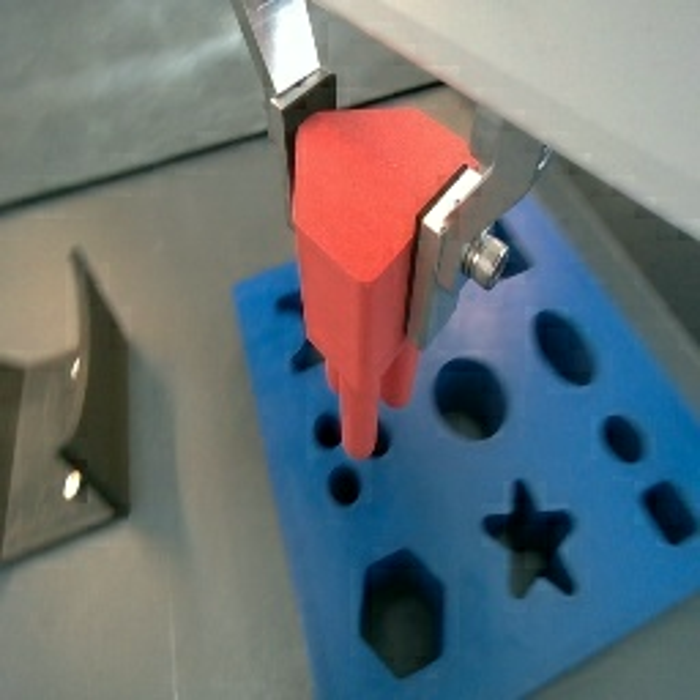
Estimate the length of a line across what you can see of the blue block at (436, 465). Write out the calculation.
True span ≈ 23.0 cm
Opposite edges: (278, 499), (690, 411)
Apparent span = √((690 - 278)² + (499 - 411)²) = 421 px
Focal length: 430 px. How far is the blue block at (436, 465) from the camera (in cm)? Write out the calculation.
Depth = focal length × true span / apparent span = 430 × 23.0 / 421 = 23.5 cm
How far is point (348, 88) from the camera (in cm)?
47.1
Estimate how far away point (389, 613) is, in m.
0.24
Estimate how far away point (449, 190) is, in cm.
11.8
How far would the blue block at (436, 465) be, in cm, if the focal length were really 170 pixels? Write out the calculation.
Depth = focal length × true span / apparent span = 170 × 23.0 / 421 = 9.3 cm
